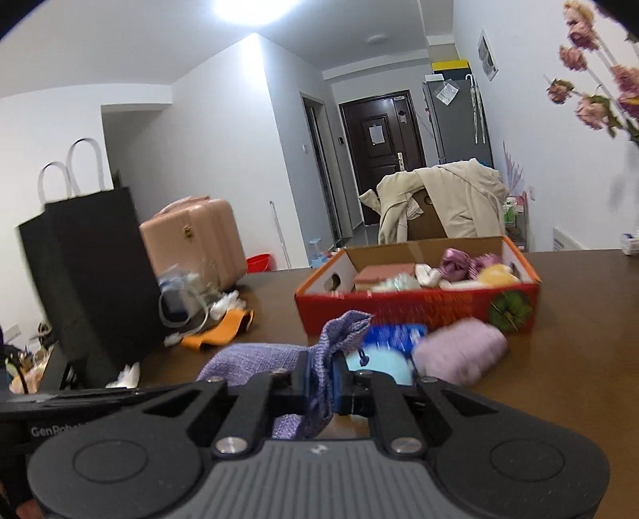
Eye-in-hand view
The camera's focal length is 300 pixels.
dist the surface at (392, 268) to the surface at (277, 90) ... 292 cm
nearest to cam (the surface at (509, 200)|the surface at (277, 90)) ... the surface at (509, 200)
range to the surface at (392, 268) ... 53 cm
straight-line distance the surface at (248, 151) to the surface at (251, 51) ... 114 cm
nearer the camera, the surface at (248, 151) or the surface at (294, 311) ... the surface at (294, 311)
